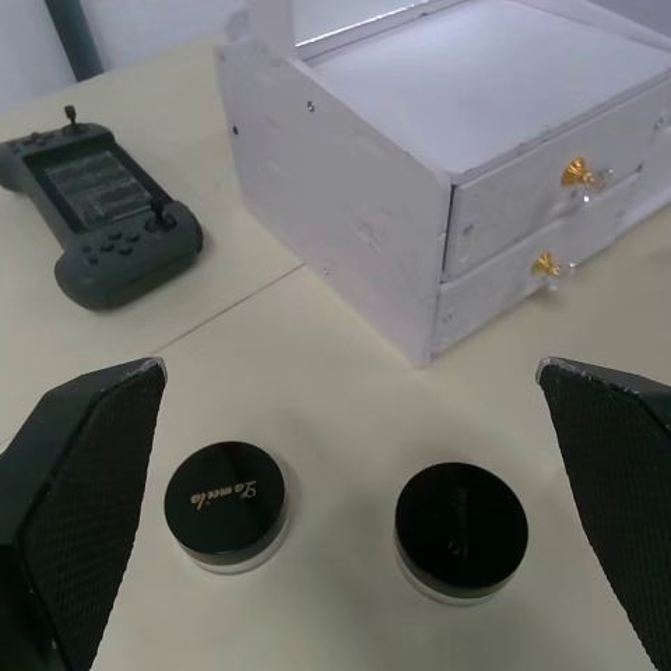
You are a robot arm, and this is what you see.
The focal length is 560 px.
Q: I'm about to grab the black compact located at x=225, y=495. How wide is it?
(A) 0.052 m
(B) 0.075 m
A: A
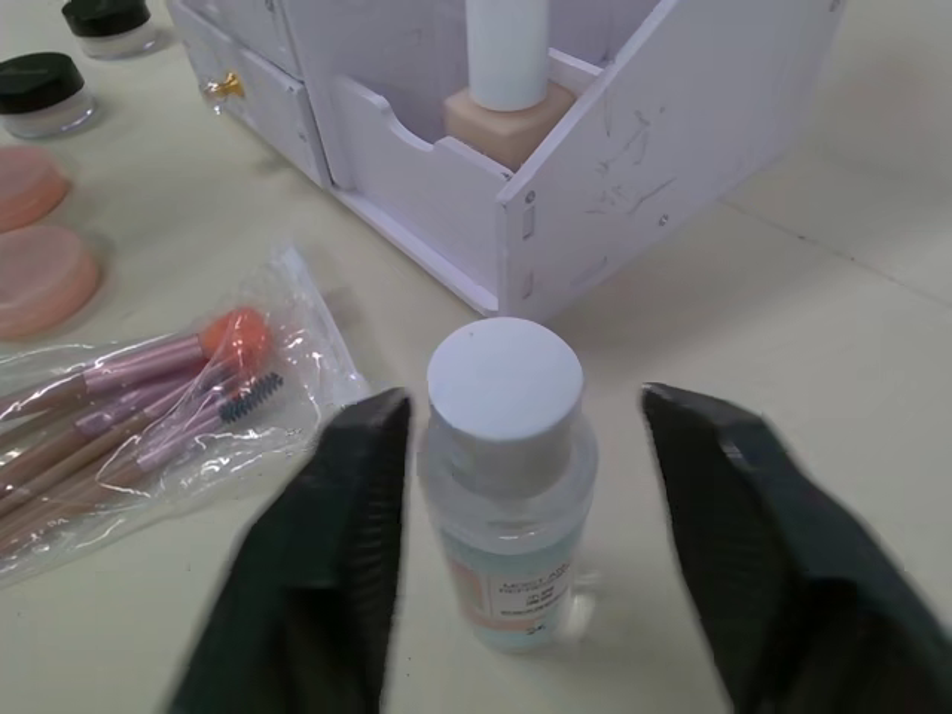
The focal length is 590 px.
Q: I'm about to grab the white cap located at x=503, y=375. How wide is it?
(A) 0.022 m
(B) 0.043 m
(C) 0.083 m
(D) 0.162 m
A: A
